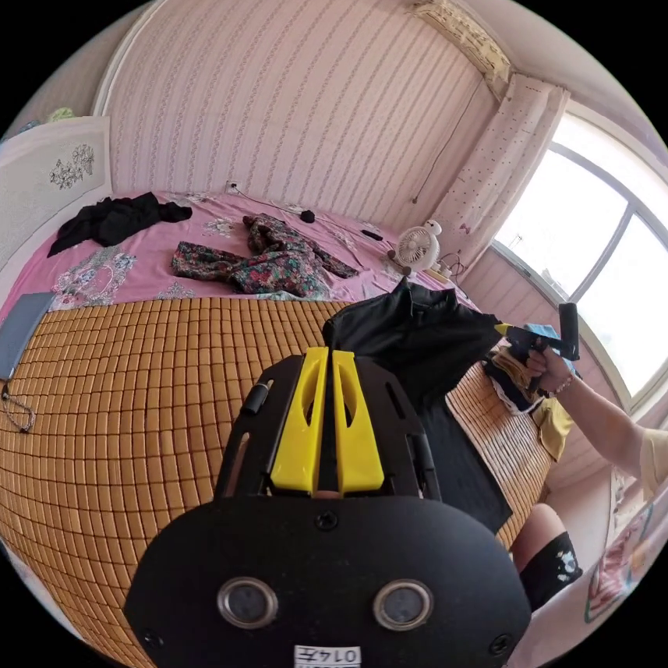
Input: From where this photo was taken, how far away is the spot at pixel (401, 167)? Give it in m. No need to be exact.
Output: 1.35 m
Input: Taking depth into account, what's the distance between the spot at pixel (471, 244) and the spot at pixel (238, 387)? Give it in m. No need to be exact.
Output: 1.86 m
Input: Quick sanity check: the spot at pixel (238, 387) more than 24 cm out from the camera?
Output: Yes
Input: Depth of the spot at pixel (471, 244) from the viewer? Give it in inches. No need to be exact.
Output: 58 in
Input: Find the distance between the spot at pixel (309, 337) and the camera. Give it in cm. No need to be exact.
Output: 49 cm
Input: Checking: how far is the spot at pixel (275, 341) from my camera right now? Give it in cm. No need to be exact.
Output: 45 cm
